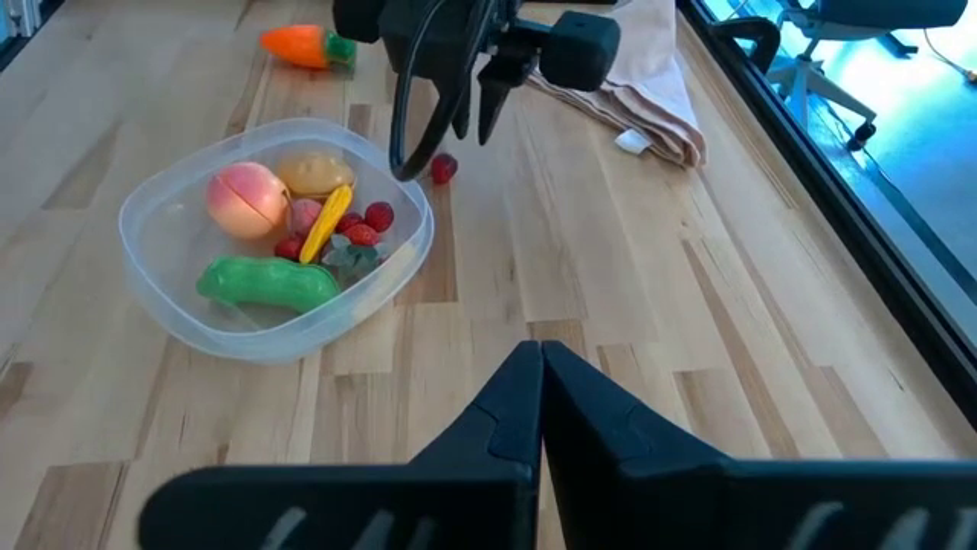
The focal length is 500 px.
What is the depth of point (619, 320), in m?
0.337
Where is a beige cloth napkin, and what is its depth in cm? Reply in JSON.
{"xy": [638, 101], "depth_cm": 46.5}
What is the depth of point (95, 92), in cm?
44.2
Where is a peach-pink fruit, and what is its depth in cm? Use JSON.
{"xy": [246, 190], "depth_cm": 31.6}
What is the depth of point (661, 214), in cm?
40.2
